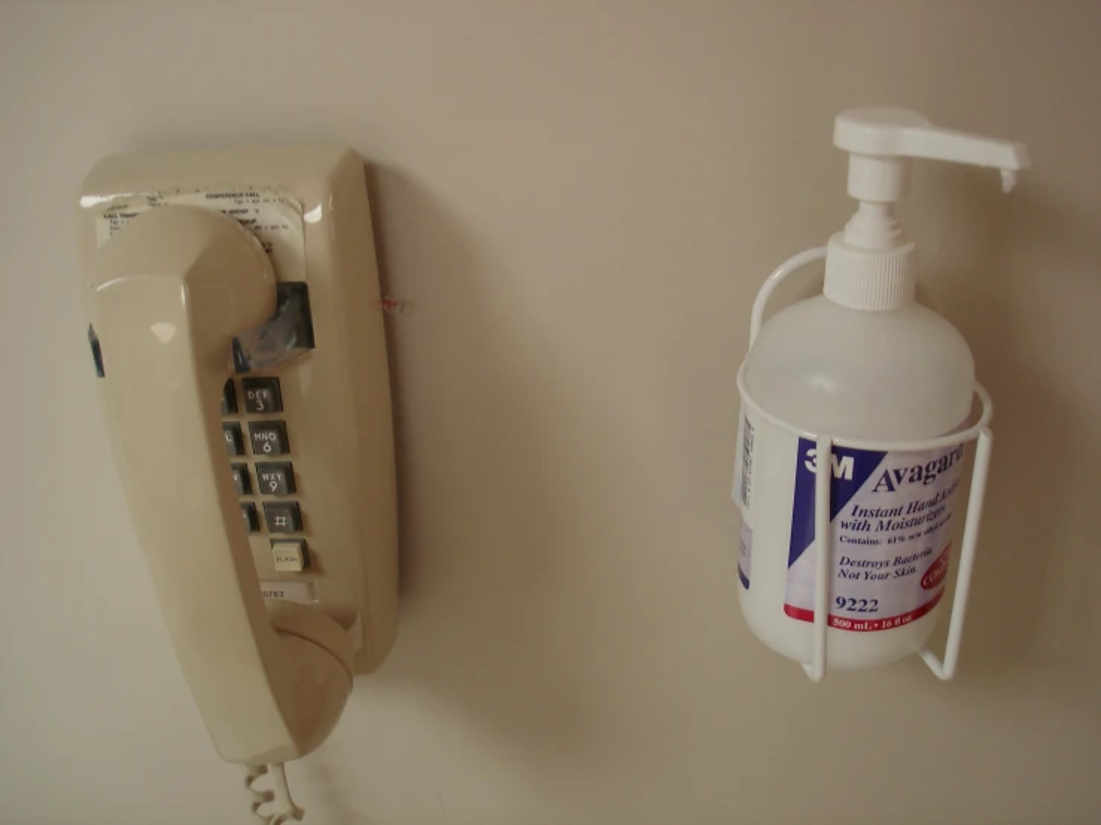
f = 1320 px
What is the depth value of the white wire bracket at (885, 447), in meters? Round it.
Roughly 0.43 m.
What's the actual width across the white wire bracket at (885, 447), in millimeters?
It's about 92 mm across.
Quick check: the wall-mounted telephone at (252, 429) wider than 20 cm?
no
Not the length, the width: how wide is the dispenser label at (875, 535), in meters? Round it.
About 0.07 m, judging by the image.
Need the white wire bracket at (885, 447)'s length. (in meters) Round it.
My estimate is 0.16 m.
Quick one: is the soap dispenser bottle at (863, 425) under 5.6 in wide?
yes
